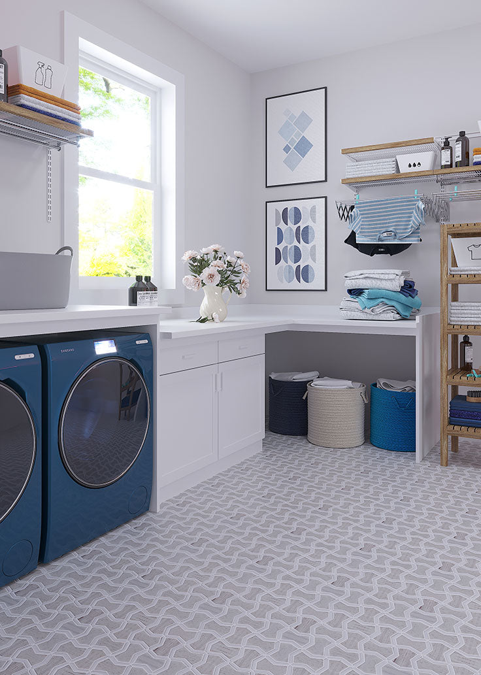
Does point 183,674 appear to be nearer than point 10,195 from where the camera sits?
Yes

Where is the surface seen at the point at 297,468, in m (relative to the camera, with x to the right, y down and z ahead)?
(0.31, 0.72, 3.02)

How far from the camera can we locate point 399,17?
330cm

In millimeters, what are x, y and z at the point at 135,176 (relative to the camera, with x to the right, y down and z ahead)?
(-638, -977, 3320)

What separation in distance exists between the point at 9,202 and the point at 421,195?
2526 millimetres

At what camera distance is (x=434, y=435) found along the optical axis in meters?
3.45

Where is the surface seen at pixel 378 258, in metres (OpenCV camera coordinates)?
(0.95, -0.55, 3.77)

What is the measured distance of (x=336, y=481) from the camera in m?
2.80

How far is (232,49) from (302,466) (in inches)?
111

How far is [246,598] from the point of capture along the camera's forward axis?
172 centimetres

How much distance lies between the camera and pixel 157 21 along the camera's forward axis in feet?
10.6

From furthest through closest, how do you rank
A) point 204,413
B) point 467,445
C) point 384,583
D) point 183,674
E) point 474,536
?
1. point 467,445
2. point 204,413
3. point 474,536
4. point 384,583
5. point 183,674

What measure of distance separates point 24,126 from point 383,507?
226cm

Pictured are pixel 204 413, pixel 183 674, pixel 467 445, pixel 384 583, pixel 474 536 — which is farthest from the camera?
pixel 467 445

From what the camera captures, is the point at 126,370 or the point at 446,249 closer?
the point at 126,370

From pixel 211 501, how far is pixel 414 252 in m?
2.16

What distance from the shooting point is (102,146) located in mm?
3039

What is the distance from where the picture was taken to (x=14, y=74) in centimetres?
218

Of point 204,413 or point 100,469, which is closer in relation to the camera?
point 100,469

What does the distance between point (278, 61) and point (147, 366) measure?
278 cm

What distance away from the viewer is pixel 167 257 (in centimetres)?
347

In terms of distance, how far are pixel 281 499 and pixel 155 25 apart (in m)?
2.77

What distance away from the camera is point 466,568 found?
1.90 metres
